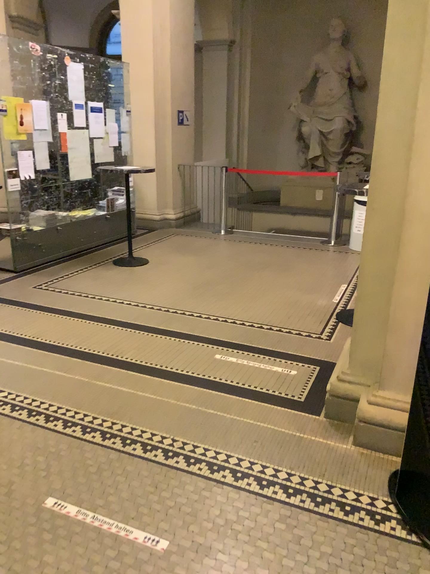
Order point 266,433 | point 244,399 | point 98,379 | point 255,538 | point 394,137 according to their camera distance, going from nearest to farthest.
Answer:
point 255,538
point 394,137
point 266,433
point 244,399
point 98,379

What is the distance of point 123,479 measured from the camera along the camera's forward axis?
2.17m

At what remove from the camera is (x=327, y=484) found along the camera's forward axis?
2.14 m

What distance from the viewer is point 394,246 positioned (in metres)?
2.34

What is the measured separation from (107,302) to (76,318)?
410mm

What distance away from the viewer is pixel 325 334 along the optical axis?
3711 mm

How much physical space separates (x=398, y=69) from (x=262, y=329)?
7.22 ft

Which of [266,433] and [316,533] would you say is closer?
[316,533]

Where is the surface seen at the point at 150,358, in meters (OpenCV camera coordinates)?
(-0.45, 0.54, 3.32)

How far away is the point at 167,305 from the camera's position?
4.32m

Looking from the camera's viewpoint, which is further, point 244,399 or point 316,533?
point 244,399

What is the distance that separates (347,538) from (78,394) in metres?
1.69

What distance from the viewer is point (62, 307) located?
424 centimetres

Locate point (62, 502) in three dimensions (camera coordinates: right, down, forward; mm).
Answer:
(-645, 942, 2031)

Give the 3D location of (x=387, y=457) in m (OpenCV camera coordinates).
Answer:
(0.85, 0.86, 2.33)

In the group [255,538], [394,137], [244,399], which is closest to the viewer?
[255,538]

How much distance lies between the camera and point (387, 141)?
225cm

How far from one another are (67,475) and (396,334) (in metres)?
1.69

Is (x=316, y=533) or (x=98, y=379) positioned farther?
(x=98, y=379)

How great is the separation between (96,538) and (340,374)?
1510 mm

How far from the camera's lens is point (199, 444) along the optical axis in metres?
2.42

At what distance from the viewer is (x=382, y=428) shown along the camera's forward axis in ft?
7.73

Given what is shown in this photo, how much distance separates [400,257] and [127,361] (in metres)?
1.91
